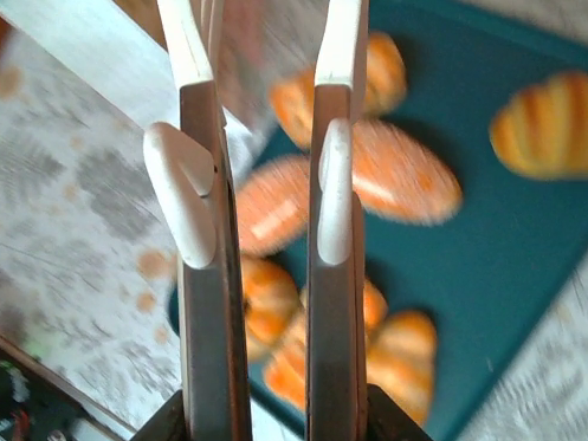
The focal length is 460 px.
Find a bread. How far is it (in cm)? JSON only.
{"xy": [569, 127], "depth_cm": 30.7}
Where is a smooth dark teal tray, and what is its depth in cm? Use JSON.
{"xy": [491, 268], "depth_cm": 35.1}
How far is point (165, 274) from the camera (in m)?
0.453
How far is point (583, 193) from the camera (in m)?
0.339
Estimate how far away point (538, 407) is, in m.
0.330
